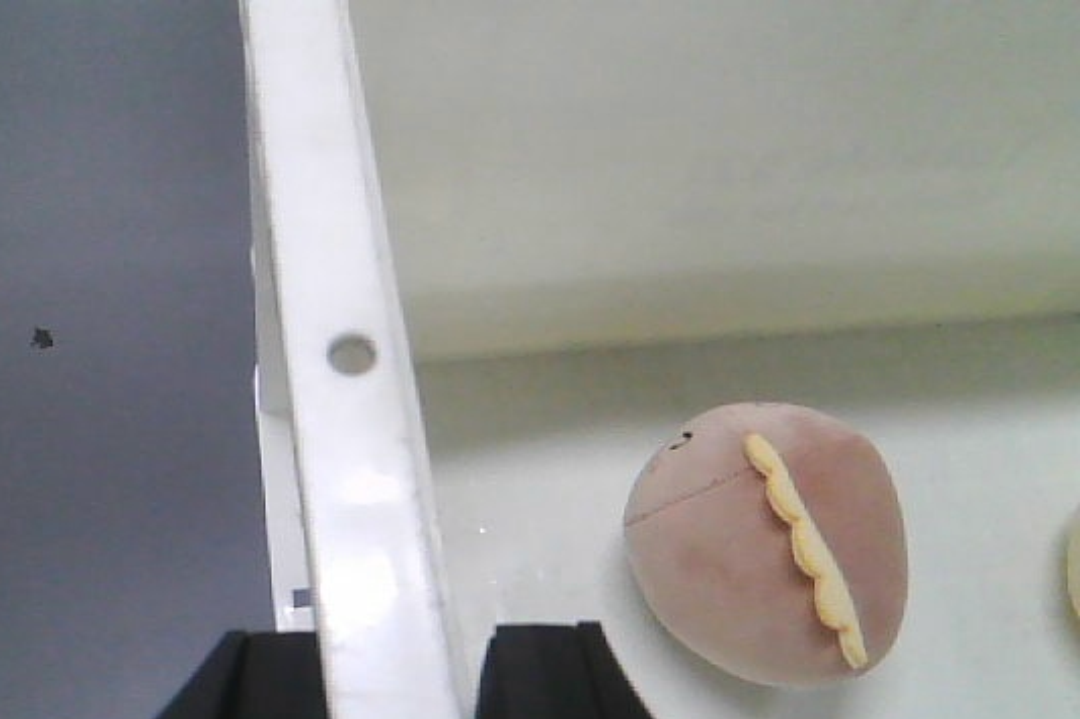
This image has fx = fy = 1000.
Input: How wide does the hand have to open to take the pink toy at (764, 537)?
Options: 4.4 cm | 8.0 cm
Output: 8.0 cm
